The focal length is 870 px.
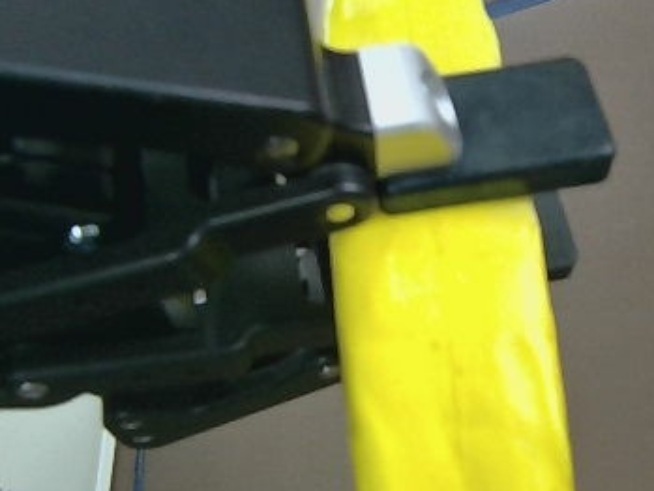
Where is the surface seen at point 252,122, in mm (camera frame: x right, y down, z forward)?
(-10, -17, 123)

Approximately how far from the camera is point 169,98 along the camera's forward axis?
11.8 cm

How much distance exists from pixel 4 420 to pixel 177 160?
0.587 meters

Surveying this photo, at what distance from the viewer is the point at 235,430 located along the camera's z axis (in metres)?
0.506

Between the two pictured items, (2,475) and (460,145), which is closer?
(460,145)

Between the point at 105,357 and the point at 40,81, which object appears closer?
the point at 40,81

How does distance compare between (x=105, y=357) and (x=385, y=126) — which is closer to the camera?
(x=385, y=126)

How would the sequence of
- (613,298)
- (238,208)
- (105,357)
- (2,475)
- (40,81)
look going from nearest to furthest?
(40,81) < (238,208) < (105,357) < (613,298) < (2,475)

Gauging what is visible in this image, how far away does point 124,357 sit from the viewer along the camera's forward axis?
16.3cm

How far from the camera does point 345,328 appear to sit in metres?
0.133

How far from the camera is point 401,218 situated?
13.3cm

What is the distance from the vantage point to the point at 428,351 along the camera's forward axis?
0.125 m

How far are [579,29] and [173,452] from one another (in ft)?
1.118

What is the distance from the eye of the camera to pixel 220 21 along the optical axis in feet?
0.412

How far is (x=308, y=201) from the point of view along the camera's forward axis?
0.131 meters

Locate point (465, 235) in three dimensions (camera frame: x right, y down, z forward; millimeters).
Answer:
(21, -2, 130)

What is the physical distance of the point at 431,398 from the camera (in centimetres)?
12.3

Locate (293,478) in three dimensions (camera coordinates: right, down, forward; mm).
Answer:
(-17, 124, 468)

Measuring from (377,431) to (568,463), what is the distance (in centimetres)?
2.7

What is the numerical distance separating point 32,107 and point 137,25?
0.018 meters

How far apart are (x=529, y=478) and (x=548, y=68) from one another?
0.064 m

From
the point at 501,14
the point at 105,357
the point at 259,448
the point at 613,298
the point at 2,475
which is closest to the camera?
the point at 105,357
